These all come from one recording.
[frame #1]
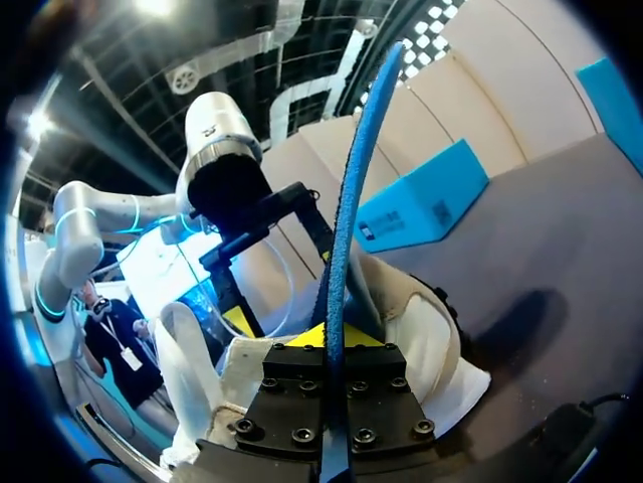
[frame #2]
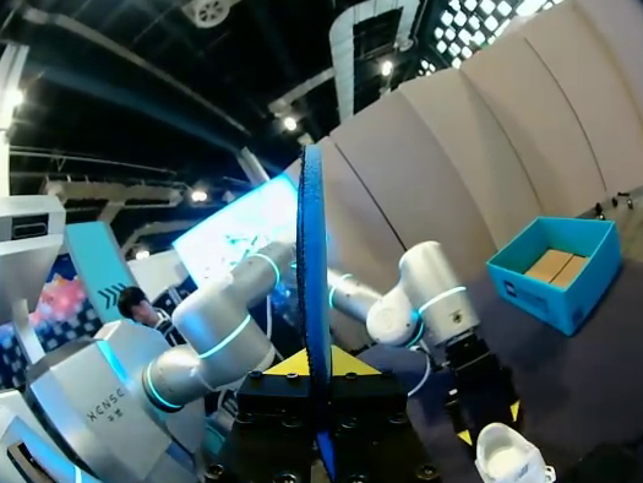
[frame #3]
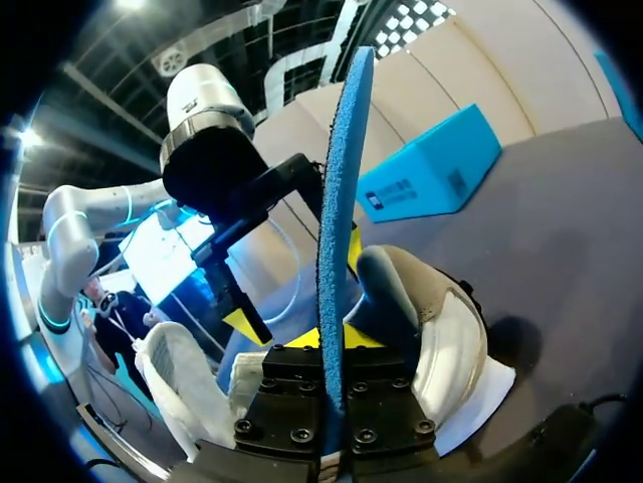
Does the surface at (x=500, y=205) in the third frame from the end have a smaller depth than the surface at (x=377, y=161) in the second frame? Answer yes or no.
yes
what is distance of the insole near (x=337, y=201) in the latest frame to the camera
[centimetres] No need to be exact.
6 cm
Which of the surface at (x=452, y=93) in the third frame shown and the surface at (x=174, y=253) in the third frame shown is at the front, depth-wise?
the surface at (x=174, y=253) in the third frame shown
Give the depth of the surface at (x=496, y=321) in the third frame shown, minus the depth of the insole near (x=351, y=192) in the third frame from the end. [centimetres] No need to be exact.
5 cm
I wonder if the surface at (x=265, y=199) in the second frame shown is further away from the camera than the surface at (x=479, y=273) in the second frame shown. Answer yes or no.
yes
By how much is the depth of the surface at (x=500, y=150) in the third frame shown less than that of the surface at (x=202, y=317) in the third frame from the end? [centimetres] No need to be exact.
132 cm
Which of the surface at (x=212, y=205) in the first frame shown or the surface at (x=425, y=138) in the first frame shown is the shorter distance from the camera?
the surface at (x=212, y=205) in the first frame shown
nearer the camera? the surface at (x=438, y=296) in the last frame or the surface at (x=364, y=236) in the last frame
the surface at (x=438, y=296) in the last frame
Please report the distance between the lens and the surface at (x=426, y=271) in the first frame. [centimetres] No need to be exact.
31 cm
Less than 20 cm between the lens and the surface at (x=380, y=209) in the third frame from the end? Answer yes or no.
no
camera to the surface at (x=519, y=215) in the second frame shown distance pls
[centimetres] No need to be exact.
175 cm
